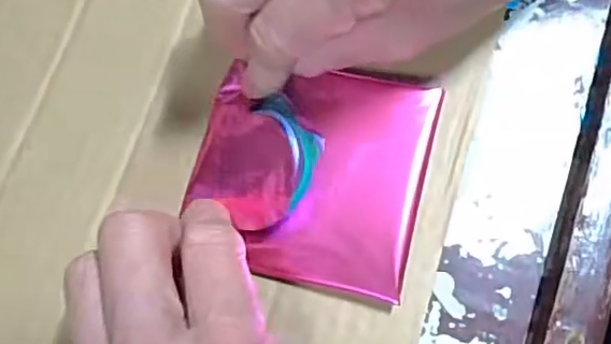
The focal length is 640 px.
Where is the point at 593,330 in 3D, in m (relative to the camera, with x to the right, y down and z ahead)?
(0.106, 0.059, 0.236)

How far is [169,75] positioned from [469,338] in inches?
6.51

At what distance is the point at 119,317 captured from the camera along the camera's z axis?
0.178 metres

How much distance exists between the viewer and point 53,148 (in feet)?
0.883

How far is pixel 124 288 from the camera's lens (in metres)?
0.182

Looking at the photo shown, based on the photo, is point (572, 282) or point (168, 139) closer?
point (572, 282)

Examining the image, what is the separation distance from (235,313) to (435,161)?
115mm

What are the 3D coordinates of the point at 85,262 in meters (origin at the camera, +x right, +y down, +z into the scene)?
(-0.070, 0.029, 0.202)

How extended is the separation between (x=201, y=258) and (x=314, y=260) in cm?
6.5

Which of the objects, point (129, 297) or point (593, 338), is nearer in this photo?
point (129, 297)

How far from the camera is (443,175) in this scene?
0.858 ft

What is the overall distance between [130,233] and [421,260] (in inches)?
4.61

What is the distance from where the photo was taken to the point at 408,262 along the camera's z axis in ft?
0.823

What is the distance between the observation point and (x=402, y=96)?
10.57 inches

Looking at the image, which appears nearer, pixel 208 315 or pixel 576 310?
pixel 208 315

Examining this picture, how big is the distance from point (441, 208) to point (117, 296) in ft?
0.442

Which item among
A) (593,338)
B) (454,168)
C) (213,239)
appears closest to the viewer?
(213,239)

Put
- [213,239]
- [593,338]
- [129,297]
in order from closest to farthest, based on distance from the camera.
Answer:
[129,297] < [213,239] < [593,338]

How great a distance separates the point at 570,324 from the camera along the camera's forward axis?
0.237 metres

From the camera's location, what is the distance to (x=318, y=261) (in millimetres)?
253

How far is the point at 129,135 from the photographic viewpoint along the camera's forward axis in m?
0.274

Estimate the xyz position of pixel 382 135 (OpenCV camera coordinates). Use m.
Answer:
(0.032, -0.015, 0.269)

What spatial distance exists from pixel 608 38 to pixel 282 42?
15.7cm
